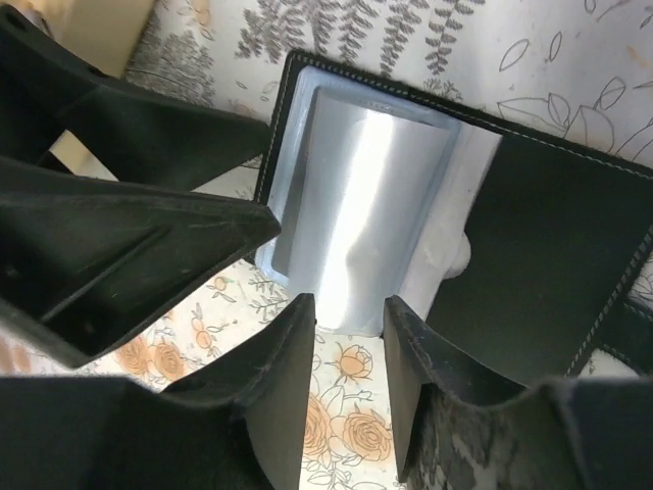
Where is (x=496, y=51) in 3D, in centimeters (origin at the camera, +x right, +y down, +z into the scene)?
(6.0, -6.9, 15.3)

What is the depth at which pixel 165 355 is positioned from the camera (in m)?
0.29

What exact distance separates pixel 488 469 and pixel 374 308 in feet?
0.46

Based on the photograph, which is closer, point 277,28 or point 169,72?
point 277,28

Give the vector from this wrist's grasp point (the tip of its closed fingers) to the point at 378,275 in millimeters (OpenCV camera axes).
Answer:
(13, -8, 29)

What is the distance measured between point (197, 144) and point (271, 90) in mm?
43

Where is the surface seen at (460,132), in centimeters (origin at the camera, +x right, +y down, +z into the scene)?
(4.9, -4.1, 16.0)

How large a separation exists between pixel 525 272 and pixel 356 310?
0.07 meters

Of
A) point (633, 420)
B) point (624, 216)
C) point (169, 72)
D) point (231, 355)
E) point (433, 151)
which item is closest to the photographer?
point (633, 420)

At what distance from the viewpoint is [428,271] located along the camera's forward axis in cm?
17.3

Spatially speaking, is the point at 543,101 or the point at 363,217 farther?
the point at 363,217

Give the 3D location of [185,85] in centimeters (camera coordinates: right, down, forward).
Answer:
(-7.4, -8.4, 23.8)

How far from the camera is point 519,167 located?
0.502 feet

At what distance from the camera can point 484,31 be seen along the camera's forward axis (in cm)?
15.4

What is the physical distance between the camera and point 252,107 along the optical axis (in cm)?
21.6

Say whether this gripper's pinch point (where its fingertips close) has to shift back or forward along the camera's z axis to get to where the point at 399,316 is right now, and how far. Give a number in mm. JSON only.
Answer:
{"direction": "back", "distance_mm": 32}

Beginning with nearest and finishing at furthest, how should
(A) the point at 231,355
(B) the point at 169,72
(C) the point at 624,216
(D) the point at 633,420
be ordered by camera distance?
1. (D) the point at 633,420
2. (A) the point at 231,355
3. (C) the point at 624,216
4. (B) the point at 169,72

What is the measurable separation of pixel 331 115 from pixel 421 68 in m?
0.04

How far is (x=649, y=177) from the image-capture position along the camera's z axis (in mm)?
129

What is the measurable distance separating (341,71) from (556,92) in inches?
3.36

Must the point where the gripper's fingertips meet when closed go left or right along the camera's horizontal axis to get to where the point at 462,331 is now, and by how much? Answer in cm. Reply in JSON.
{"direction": "right", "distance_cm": 4.8}

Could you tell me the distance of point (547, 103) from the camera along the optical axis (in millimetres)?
147

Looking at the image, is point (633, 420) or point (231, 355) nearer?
point (633, 420)

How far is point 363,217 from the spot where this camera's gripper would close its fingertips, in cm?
3.9

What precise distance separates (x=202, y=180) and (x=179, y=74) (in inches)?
2.56

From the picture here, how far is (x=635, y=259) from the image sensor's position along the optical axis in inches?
5.34

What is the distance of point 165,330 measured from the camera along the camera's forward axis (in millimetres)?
289
